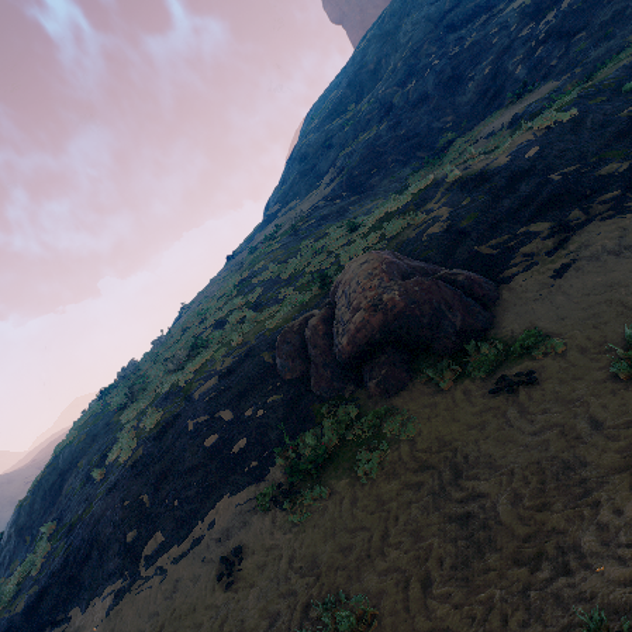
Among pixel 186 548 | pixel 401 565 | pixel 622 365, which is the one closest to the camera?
pixel 401 565

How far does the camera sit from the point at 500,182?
13.8 metres

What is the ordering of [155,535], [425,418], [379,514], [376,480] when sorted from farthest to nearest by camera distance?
[155,535], [425,418], [376,480], [379,514]

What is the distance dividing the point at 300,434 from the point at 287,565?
327 centimetres

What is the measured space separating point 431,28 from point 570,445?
36441 mm

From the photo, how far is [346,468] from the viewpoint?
8.67 m

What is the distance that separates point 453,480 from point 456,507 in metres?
0.65

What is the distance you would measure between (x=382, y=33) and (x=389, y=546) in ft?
155

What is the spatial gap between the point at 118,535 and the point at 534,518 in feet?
35.8

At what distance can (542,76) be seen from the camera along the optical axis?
2049 centimetres

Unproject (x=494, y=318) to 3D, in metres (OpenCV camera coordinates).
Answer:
(3.80, 0.06, 9.78)

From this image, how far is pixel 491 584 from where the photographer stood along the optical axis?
4.36 meters

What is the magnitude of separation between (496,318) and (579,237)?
9.40ft

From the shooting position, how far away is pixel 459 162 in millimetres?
17561

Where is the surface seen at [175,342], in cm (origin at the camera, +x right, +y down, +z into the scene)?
(-686, 130, 2159)

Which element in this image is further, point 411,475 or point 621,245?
point 621,245

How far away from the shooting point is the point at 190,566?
932 cm

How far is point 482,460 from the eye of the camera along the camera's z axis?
6489mm

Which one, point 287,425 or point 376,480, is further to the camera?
point 287,425

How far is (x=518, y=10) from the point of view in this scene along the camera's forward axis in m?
25.7

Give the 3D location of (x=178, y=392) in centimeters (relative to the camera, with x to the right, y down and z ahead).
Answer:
(-475, 261, 1525)

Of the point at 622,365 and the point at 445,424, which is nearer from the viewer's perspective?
the point at 622,365

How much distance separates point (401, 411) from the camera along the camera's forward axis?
901 cm
